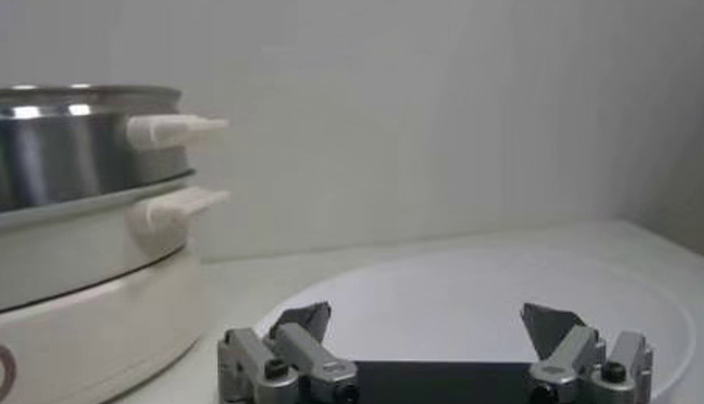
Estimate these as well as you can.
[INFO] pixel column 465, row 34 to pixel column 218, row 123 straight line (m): 0.40
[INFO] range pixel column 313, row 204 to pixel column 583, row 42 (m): 0.45
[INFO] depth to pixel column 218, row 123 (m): 0.46
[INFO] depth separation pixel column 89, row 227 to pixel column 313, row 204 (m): 0.38
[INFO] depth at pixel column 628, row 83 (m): 0.70
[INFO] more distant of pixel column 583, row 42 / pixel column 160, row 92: pixel column 583, row 42
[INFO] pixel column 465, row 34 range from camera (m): 0.69
